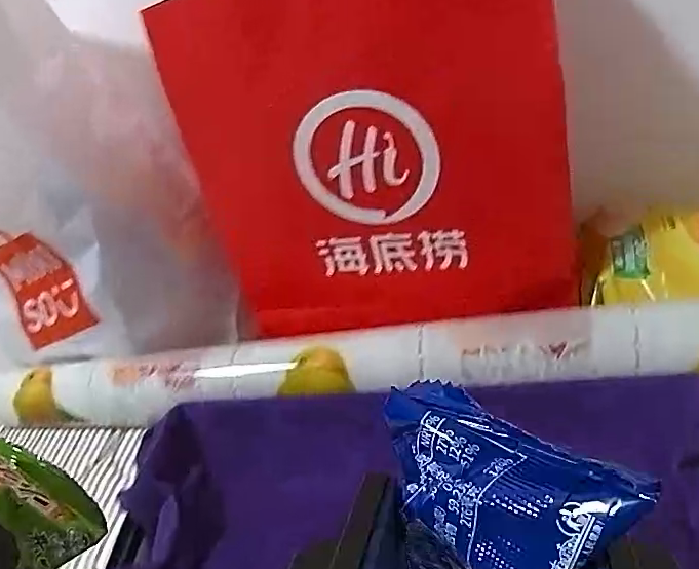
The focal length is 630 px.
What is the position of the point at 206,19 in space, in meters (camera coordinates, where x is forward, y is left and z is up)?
(0.326, 0.085, 0.146)

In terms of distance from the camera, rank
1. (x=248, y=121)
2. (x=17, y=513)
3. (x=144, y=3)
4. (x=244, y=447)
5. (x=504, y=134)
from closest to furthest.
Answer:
(x=17, y=513)
(x=504, y=134)
(x=248, y=121)
(x=244, y=447)
(x=144, y=3)

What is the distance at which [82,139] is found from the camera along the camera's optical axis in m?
0.388

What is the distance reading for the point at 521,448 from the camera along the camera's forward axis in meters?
0.094

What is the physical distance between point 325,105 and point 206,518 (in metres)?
0.250

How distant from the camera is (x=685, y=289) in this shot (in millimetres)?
367

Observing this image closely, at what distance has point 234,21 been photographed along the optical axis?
0.324 meters

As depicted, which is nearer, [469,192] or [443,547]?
[443,547]

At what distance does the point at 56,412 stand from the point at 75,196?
17.6cm

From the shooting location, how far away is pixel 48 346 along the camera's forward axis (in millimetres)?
463

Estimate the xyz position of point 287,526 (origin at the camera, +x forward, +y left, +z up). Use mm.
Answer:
(346, 40, -137)

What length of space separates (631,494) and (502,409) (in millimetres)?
274

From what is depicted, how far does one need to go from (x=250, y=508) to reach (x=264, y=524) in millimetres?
16

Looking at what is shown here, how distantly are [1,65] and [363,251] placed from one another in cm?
27.0

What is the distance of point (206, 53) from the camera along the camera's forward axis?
0.338 meters

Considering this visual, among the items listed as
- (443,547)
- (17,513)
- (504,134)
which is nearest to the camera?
(443,547)

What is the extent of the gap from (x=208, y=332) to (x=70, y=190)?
0.492ft

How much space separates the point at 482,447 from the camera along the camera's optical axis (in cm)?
9.8

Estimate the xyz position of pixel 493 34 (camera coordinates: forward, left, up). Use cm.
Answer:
(29.8, -6.8, 12.8)

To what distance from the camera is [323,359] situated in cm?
37.8

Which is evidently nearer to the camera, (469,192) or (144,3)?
(469,192)

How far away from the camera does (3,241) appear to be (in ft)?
1.373

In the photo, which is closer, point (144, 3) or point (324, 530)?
point (324, 530)
